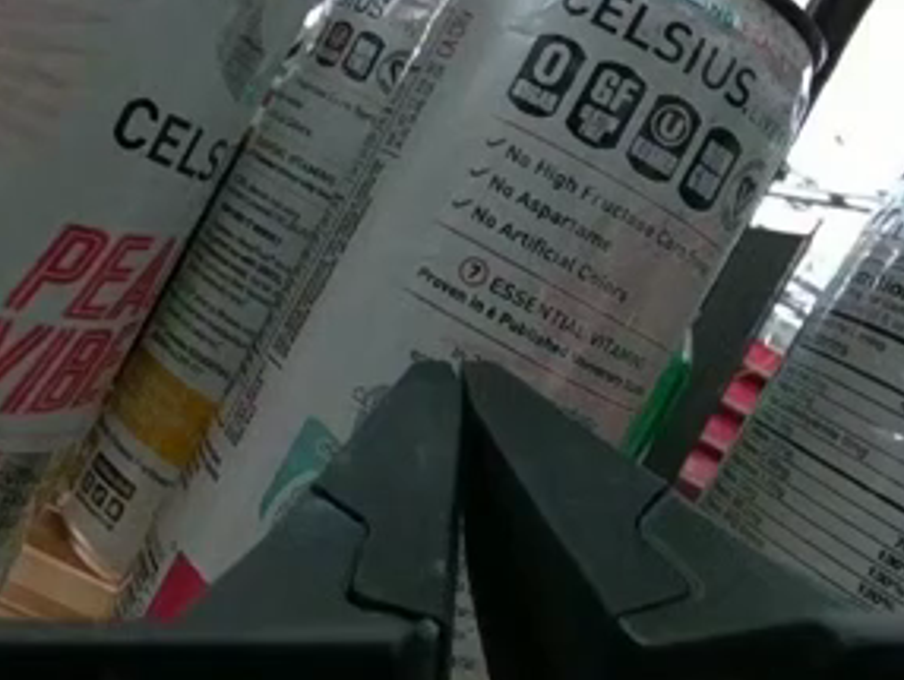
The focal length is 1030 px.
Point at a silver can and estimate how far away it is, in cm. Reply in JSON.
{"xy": [598, 109], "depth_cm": 13.7}
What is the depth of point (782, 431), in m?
0.205
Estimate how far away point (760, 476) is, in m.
0.204
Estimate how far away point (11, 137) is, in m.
0.134
